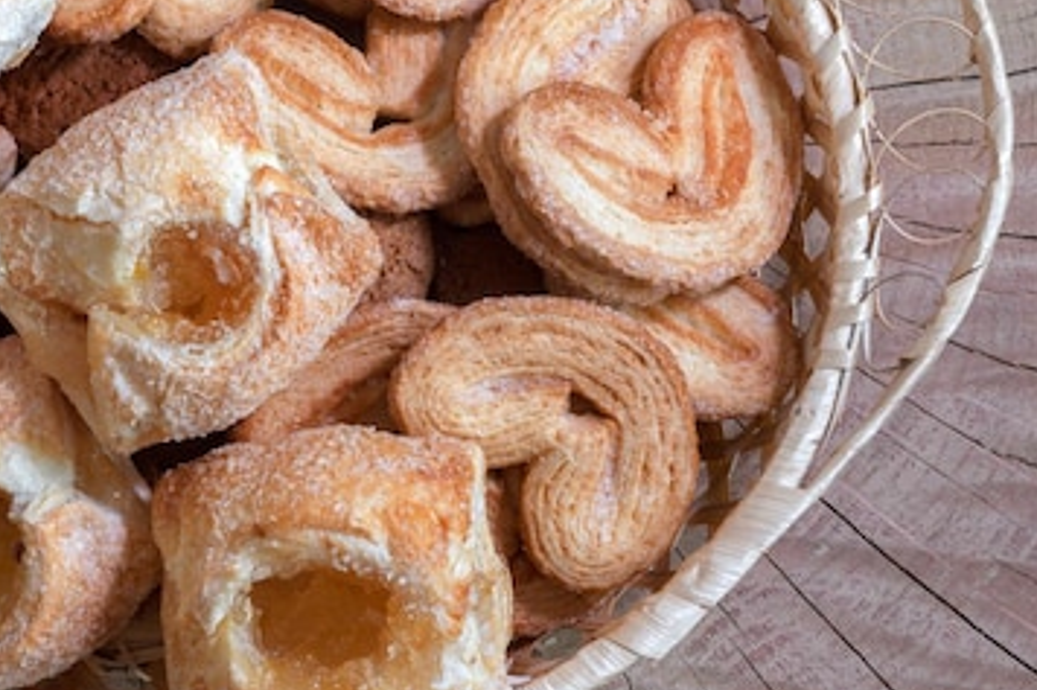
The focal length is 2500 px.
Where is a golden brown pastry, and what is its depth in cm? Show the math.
Position in the image: (173, 257)
Edges: (24, 342), (318, 173)
Apparent size = sqrt((318 - 24)^2 + (342 - 173)^2) = 339 px
Real size: about 7.1 cm
Distance = focal length * real size / apparent size = 2500 * 7.1 / 339 = 52.4 cm
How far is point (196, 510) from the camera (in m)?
0.526
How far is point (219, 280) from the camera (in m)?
0.530
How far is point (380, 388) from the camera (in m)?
0.565
